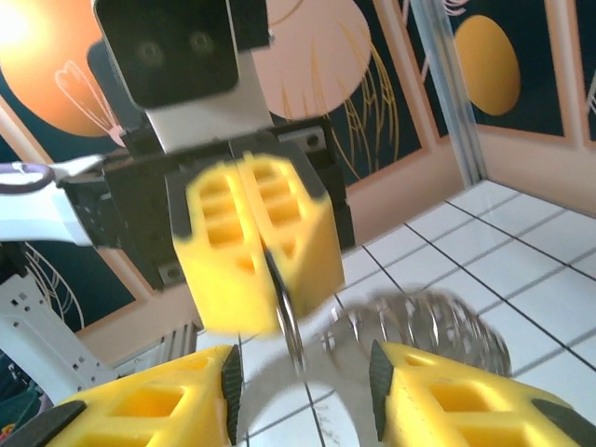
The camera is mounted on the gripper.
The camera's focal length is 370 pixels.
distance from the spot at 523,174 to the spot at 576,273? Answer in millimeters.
270

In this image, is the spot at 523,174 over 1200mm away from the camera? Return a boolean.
False

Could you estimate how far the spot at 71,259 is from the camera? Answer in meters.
0.732

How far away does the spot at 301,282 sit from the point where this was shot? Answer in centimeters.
9.9

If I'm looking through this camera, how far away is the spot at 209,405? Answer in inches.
2.6

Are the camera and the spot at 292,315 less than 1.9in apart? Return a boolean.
False

